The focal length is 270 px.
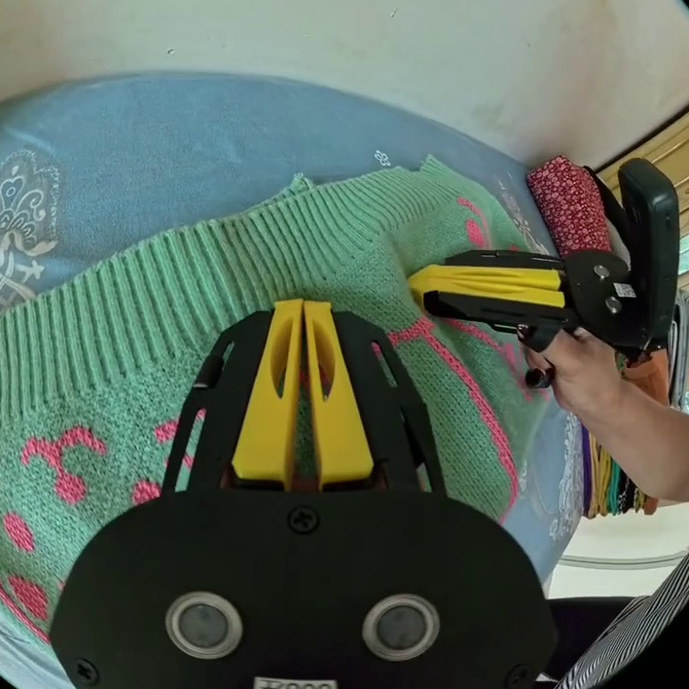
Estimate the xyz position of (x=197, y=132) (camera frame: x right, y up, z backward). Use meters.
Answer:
(-0.128, 0.190, -0.174)

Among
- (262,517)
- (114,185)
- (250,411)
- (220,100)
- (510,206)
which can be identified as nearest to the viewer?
(262,517)

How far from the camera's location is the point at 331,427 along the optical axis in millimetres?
75

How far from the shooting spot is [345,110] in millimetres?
275

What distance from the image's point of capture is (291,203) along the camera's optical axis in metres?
0.18

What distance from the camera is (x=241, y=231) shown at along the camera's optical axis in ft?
0.53

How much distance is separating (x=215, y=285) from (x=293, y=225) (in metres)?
0.08

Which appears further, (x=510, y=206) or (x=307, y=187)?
(x=510, y=206)

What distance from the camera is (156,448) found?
109 mm

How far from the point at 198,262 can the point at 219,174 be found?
0.340 feet

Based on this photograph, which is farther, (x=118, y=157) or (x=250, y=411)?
(x=118, y=157)

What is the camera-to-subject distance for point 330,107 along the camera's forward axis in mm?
262

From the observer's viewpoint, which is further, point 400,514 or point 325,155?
point 325,155

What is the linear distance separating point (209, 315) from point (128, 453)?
87 millimetres

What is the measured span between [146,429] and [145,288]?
0.251 ft

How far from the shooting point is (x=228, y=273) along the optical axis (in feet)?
0.48

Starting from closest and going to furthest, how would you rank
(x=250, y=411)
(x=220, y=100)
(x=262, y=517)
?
1. (x=262, y=517)
2. (x=250, y=411)
3. (x=220, y=100)

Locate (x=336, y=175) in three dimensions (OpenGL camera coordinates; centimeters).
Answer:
(-0.4, 16.8, -24.1)

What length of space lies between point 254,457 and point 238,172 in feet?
0.73

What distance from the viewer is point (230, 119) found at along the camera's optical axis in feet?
0.63

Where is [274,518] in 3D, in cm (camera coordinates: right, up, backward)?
(-1.3, -3.7, -5.0)

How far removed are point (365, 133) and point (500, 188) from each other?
0.38 meters

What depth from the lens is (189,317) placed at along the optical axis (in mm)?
131
